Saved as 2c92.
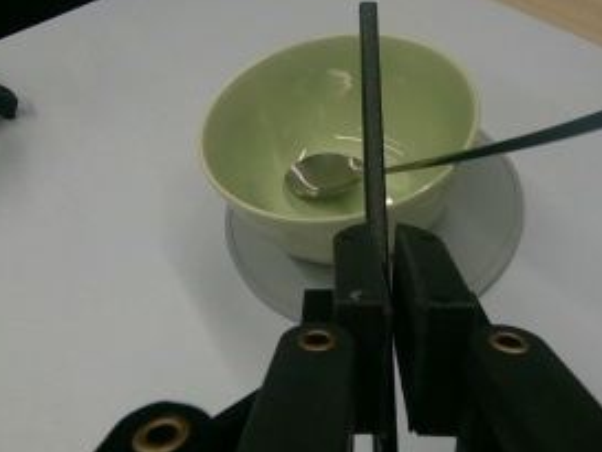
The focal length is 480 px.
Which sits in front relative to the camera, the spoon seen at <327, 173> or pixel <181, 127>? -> spoon seen at <327, 173>
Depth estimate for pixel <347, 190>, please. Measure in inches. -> 9.9
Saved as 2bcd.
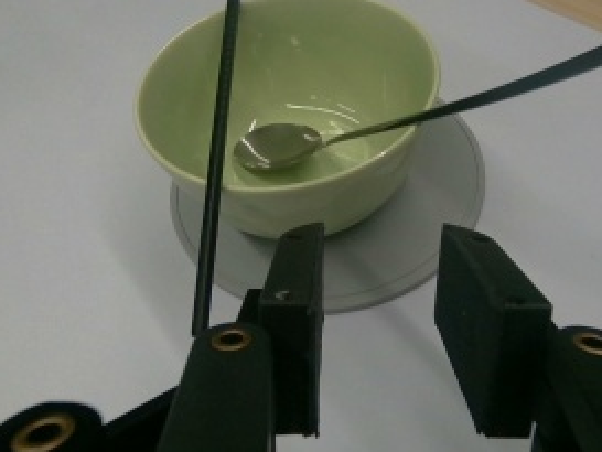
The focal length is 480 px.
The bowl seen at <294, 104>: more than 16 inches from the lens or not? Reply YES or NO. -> NO
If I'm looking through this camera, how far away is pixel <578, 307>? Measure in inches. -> 7.6
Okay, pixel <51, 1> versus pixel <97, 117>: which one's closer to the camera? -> pixel <97, 117>
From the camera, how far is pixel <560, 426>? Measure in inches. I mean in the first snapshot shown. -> 2.0
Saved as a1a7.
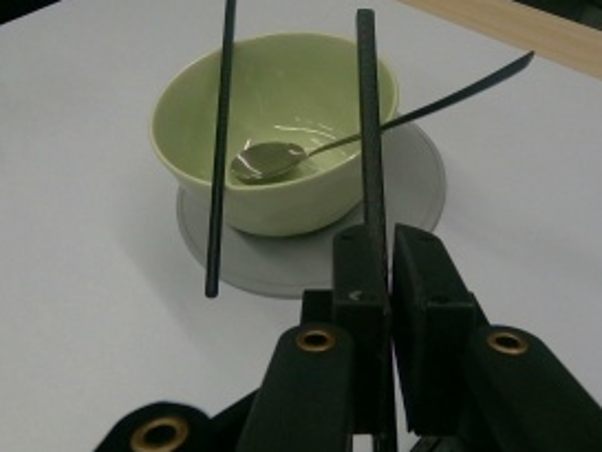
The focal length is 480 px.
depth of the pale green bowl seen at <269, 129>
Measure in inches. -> 11.6
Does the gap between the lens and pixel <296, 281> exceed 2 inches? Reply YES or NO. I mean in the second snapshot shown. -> YES
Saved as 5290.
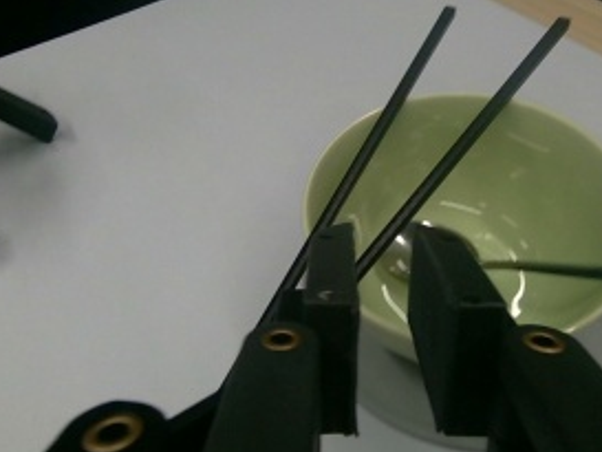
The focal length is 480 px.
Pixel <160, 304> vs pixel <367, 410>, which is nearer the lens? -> pixel <367, 410>
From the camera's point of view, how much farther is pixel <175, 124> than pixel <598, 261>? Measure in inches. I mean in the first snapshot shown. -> 4.8
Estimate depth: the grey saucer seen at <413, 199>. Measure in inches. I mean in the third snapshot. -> 10.6
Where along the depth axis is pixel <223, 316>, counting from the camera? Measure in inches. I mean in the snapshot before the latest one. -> 9.6
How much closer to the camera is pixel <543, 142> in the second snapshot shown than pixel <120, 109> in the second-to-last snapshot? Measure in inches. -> 4.8
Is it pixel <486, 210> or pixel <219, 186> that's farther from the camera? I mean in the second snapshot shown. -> pixel <486, 210>
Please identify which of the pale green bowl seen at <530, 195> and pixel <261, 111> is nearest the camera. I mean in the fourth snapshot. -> pale green bowl seen at <530, 195>
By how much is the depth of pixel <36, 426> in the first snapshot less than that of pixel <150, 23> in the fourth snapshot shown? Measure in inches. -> 8.0
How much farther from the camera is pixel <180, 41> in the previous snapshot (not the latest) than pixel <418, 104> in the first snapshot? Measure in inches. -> 7.1
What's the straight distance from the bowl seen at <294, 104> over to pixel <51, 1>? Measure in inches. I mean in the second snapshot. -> 10.4
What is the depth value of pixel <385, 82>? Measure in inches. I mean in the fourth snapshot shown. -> 13.1
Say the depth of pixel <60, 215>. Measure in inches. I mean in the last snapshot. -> 11.7
